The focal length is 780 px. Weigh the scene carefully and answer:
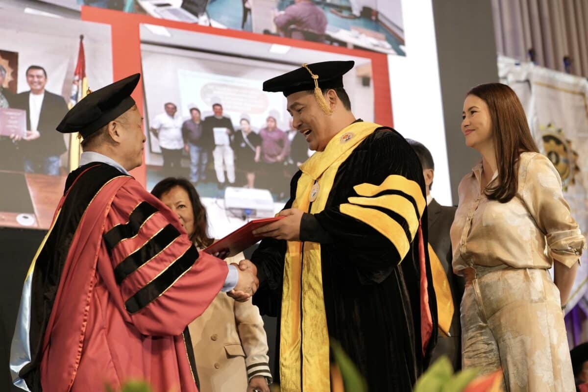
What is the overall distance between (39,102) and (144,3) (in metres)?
0.90

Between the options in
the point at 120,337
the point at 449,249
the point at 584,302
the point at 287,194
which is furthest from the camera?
the point at 584,302

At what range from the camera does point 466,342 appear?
125 inches

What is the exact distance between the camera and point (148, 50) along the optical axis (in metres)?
4.42

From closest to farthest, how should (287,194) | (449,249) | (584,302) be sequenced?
(449,249), (287,194), (584,302)

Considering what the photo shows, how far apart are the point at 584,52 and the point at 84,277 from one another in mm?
5679

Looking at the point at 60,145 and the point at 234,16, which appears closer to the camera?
the point at 60,145

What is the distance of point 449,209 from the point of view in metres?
3.99

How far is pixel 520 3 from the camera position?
22.1 ft

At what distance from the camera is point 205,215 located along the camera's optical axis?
3.79m

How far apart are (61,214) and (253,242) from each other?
2.41 ft

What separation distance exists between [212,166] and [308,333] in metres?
1.90

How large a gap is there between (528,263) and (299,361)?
3.28 feet

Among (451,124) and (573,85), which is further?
(573,85)

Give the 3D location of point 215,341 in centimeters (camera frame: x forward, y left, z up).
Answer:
(355, 36, -67)

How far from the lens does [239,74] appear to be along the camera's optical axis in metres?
4.68

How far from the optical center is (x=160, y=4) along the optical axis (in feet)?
14.8

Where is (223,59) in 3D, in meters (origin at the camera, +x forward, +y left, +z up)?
(4.64, 0.42, 0.82)

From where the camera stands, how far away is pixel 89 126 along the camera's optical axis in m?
2.91

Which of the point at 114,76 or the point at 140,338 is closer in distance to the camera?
the point at 140,338

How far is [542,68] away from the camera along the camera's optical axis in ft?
21.7

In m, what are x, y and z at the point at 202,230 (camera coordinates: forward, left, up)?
(3.76, 0.44, -0.17)

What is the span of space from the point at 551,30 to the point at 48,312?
5.56m
